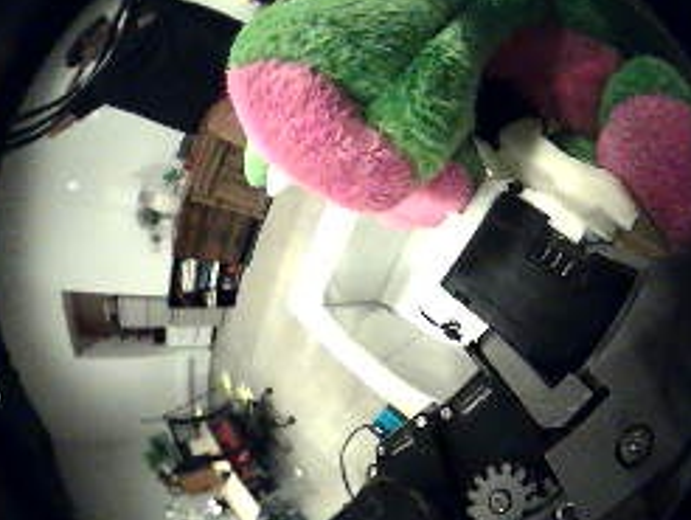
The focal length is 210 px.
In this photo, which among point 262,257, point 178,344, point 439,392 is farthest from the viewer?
point 178,344

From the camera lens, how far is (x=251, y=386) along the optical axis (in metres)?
2.156

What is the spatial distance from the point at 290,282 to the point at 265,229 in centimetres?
75.3

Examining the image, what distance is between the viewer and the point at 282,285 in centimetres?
193.3

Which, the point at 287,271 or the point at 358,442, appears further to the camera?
the point at 287,271

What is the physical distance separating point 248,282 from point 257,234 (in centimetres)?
55.6

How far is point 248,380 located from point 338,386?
57.54 inches

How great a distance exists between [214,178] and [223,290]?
54.09 inches

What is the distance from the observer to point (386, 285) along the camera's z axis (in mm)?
384

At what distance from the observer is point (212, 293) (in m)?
2.251

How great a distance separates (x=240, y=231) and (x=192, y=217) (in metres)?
0.531

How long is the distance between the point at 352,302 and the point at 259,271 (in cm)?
210.0

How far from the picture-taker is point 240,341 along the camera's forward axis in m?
2.378

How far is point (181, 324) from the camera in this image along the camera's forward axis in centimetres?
221.4

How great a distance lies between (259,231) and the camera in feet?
7.591

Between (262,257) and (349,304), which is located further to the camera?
(262,257)

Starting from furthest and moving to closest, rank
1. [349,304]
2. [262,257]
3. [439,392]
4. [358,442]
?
[262,257], [358,442], [349,304], [439,392]

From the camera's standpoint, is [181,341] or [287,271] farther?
[181,341]

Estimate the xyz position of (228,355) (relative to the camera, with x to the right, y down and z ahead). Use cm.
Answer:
(-163.4, 129.6, 257.2)

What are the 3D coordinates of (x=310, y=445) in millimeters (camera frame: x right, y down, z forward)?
(-355, 1687, 1517)

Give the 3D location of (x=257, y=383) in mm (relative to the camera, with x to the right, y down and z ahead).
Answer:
(-1022, 1377, 2082)

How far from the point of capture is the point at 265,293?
210.2cm

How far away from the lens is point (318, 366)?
61.01 inches
